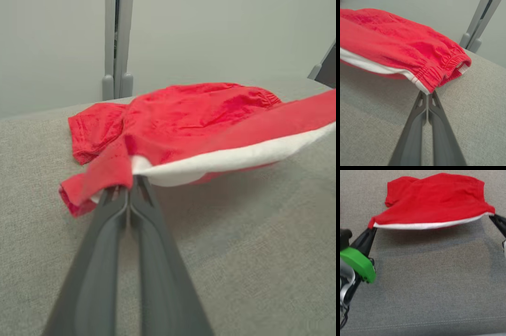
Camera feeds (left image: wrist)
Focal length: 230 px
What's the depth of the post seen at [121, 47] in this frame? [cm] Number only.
68.3
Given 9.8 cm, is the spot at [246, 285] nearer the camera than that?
no
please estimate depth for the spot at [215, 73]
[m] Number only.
0.946
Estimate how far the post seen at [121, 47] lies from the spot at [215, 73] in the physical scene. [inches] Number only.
16.6
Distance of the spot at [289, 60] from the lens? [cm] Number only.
108.2
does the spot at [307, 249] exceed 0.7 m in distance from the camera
no
